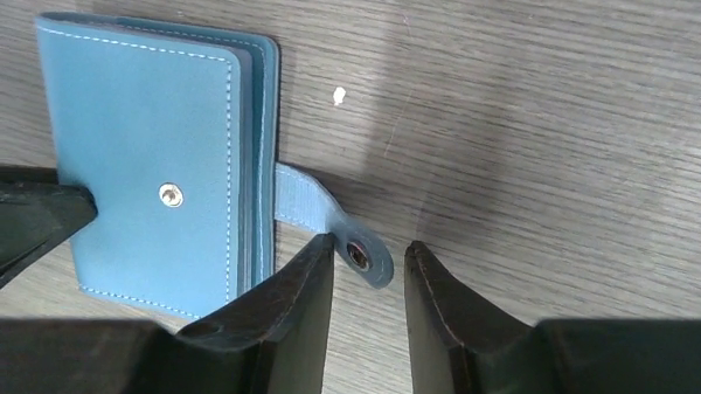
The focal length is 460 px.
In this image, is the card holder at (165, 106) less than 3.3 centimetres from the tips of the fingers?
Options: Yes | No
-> No
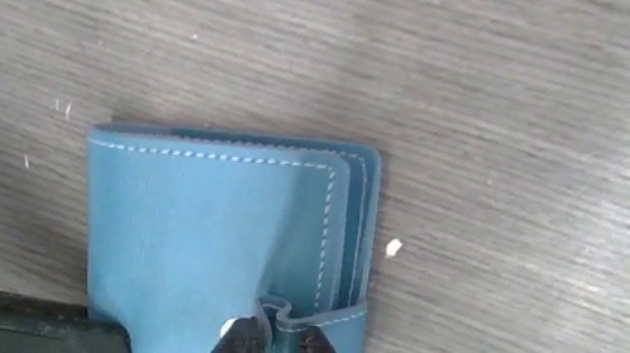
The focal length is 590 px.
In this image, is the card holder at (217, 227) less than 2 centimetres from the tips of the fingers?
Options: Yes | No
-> No
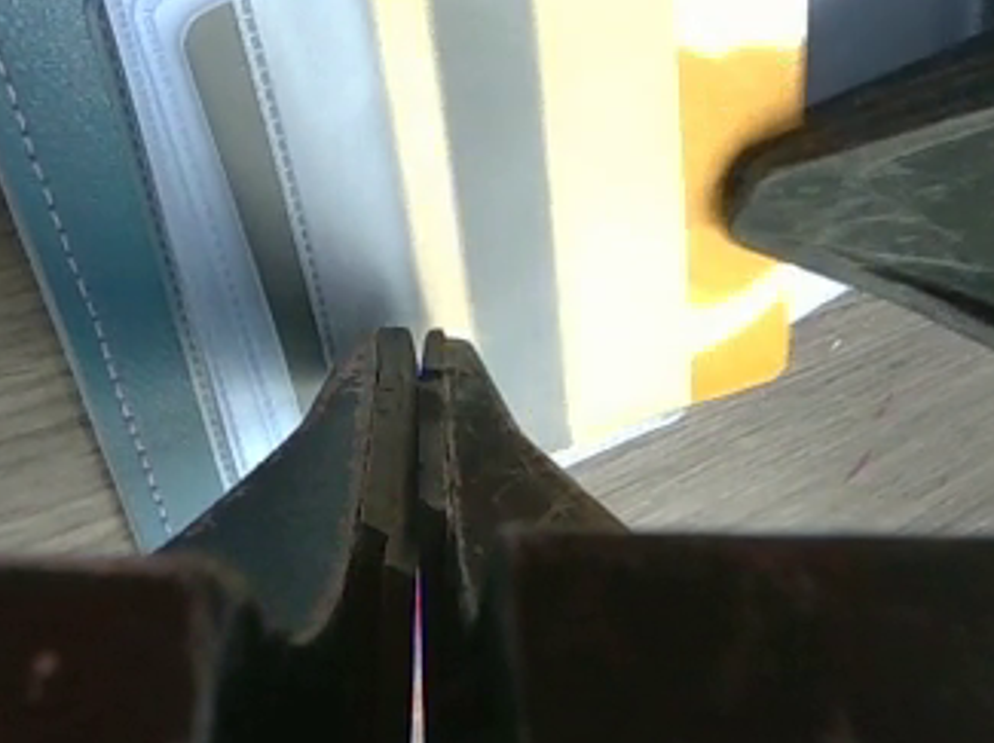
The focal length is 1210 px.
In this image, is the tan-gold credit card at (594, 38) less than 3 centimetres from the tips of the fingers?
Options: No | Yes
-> No
